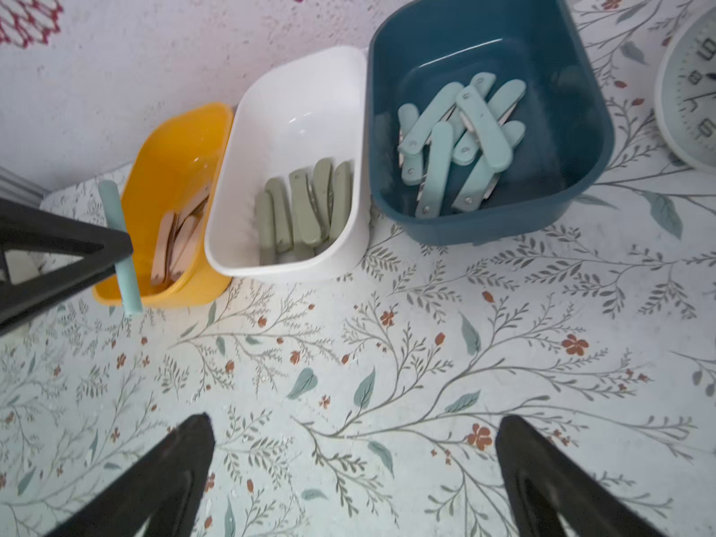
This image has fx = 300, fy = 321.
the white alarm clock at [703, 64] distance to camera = 19 cm
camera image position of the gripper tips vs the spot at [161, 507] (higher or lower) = higher
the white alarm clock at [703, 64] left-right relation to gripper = right
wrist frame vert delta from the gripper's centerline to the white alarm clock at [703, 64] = 11 cm up
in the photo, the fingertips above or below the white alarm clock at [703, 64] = below
